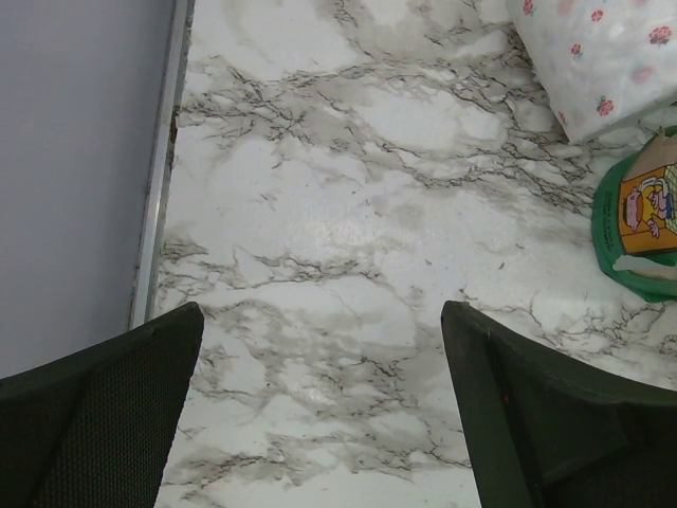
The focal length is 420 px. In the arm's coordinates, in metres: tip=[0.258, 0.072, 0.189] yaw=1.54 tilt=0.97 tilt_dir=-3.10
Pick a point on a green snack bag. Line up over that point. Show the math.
Green snack bag: pixel (636, 196)
Where the gripper would land: (354, 304)
Gap right in the picture ≈ 0.178 m
Gap up in the picture ≈ 0.067 m
Picture right, in the arm's axes = (cos(yaw), sin(yaw)) = (cos(1.54), sin(1.54)) = (0.031, 1.000)
Picture up, in the arm's axes = (-sin(yaw), cos(yaw)) = (-1.000, 0.031)
Move = gap right × picture right + gap up × picture up = 0.178 × (0.031, 1.000) + 0.067 × (-1.000, 0.031) = (-0.061, 0.180) m
New position = tip + move = (0.258, 0.072) + (-0.061, 0.180) = (0.197, 0.252) m
Length of the move = √((-0.061)² + 0.180²) = 0.190 m
Lined up to begin with (within 0.02 m)? 0.190 ≥ 0.02, so no
